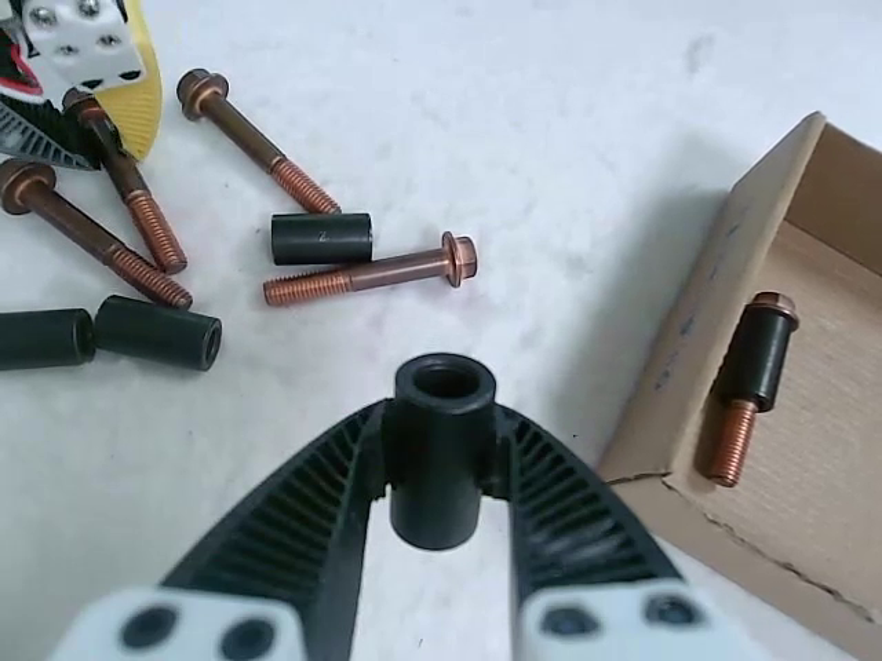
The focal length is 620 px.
- I'm wondering whether the upright black sleeve is less wide than 5 cm. Format: JSON
- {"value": true}
- Which of the two, the upright black sleeve or the cardboard box, is further from the camera? Format: JSON
- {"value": "cardboard box"}
- Quick question, how long is the upright black sleeve? [centimetres] Format: JSON
- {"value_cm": 4.2}
